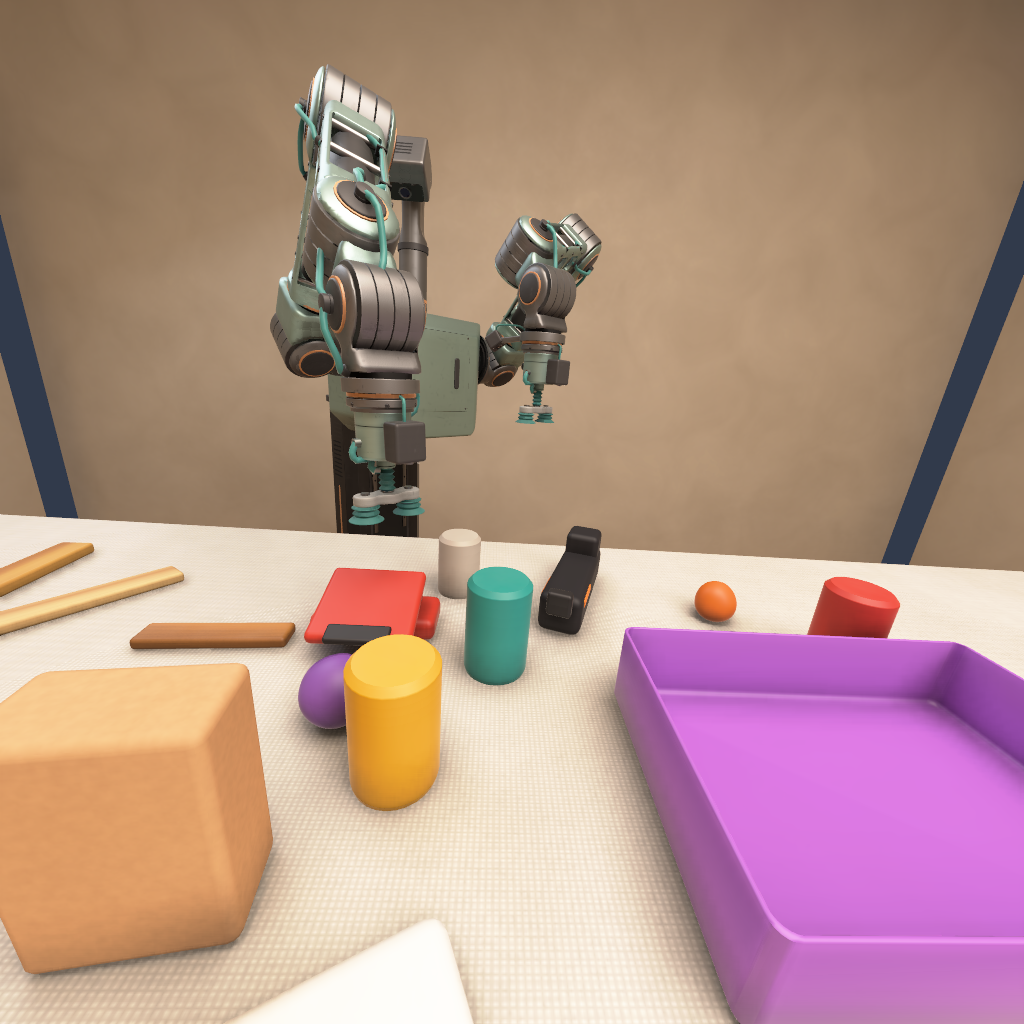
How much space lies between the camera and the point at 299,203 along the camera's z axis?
186.9 cm

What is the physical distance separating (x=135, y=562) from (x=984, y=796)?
2.976ft

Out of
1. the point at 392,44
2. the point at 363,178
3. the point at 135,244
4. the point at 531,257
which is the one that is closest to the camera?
the point at 363,178

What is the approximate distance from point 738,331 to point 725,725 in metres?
2.255

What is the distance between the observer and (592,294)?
2019 millimetres

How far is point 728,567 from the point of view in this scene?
695mm

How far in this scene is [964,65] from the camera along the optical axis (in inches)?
70.54

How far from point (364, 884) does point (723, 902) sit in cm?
18.7

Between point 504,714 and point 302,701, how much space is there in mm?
159

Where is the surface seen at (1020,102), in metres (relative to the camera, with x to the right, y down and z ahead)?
(2.236, -1.800, 1.838)

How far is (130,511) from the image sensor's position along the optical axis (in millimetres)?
2276

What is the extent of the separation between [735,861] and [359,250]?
0.477 m

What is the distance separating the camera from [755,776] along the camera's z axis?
1.027ft

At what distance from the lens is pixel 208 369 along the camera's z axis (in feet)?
6.787

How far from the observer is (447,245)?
76.27 inches

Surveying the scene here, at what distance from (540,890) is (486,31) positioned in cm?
263.1

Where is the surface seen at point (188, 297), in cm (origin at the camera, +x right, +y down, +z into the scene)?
(-152.4, -101.1, 196.9)

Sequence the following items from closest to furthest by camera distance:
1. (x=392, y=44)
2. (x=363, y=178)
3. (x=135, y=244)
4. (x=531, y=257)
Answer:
1. (x=363, y=178)
2. (x=531, y=257)
3. (x=392, y=44)
4. (x=135, y=244)

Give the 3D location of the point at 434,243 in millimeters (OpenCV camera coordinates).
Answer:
(-358, -1242, 1933)

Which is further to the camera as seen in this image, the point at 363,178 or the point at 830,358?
the point at 830,358

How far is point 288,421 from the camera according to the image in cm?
215.7
